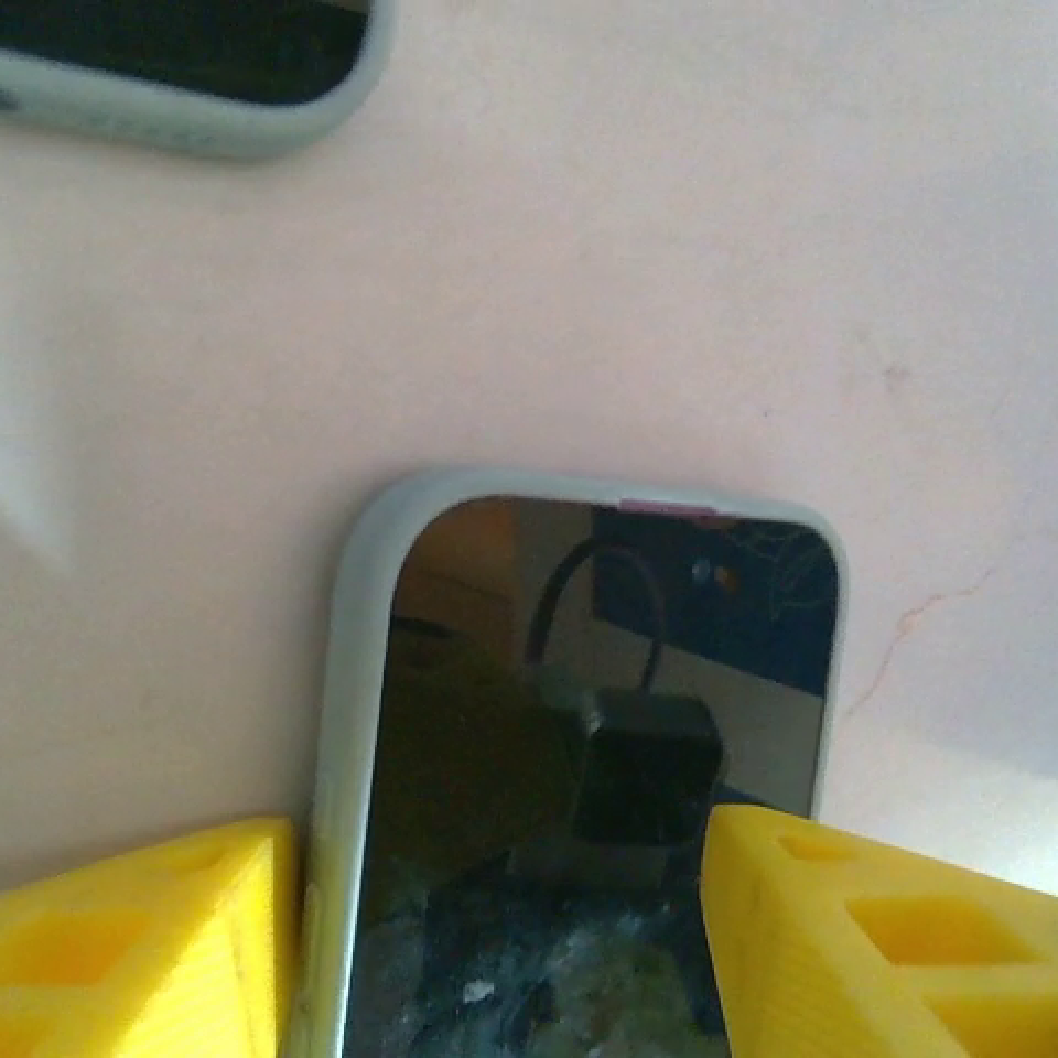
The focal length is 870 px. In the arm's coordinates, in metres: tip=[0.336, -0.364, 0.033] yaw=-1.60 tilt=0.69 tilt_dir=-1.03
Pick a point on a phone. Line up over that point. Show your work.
Phone: at (576, 662)
Spot straight below the gripper: (493, 845)
Offset right in the image: about 0.010 m
Offset up in the image: about 0.019 m
Image right, in the arm's axes = (cos(yaw), sin(yaw)) = (cos(-1.60), sin(-1.60)) = (-0.029, -1.000)
Image up, in the arm's axes = (-sin(yaw), cos(yaw)) = (1.000, -0.029)
Move = offset right * image right + offset up * image up = 0.010 * (-0.029, -1.000) + 0.019 * (1.000, -0.029) = (0.019, -0.011) m
Goal = tip + move = (0.336, -0.364) + (0.019, -0.011) = (0.355, -0.375) m
Length of the move = sqrt(0.019^2 + (-0.011)^2) = 0.022 m
Lined up to begin with (within 0.02 m)? 0.022 >= 0.02, so no
